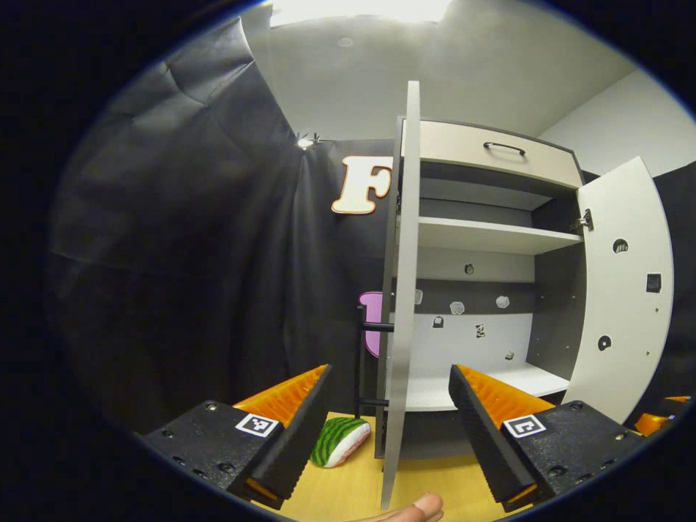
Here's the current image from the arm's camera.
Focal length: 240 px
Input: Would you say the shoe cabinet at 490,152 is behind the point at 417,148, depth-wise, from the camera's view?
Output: yes
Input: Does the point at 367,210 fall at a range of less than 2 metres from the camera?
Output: yes
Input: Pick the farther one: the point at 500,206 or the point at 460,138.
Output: It would be the point at 500,206.
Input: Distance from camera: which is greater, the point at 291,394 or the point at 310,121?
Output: My answer is the point at 310,121.
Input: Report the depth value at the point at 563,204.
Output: The depth is 0.417 metres.
